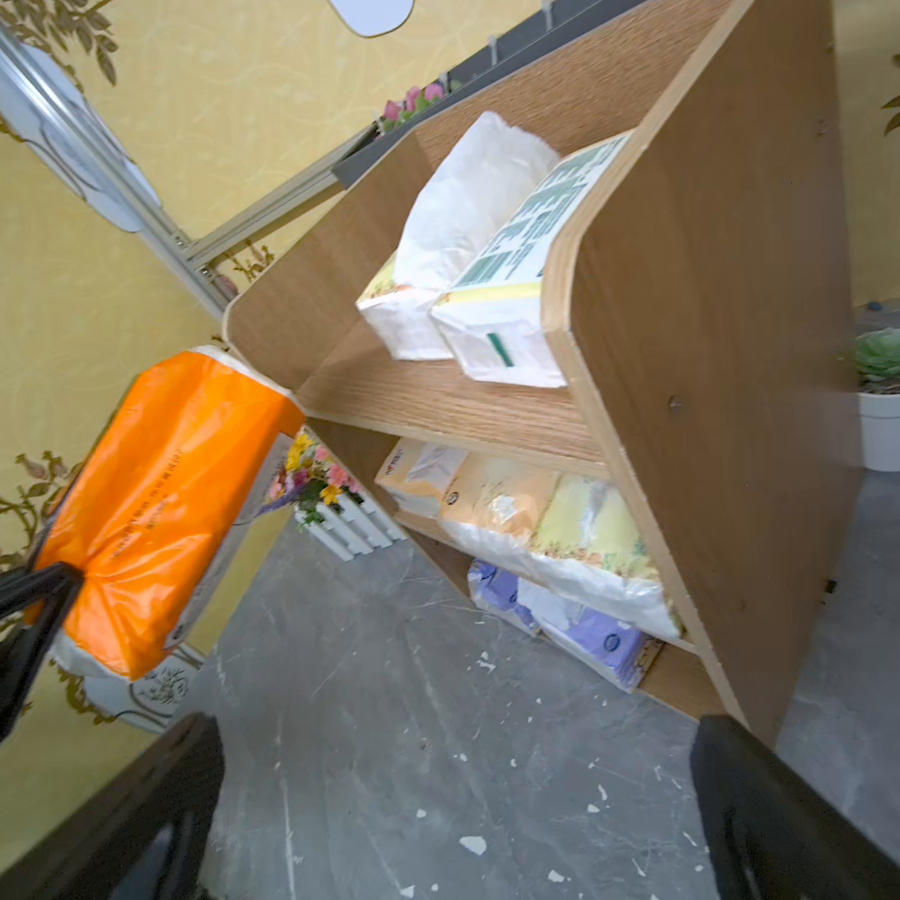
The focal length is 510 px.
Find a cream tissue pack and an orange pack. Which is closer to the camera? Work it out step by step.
Cream tissue pack: at (500, 159), depth: about 29.1 cm
Orange pack: at (189, 453), depth: about 25.7 cm
Depths: 25.7 < 29.1
Closer: orange pack
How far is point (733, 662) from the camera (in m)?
0.291
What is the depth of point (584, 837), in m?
0.401
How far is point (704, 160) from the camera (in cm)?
19.4
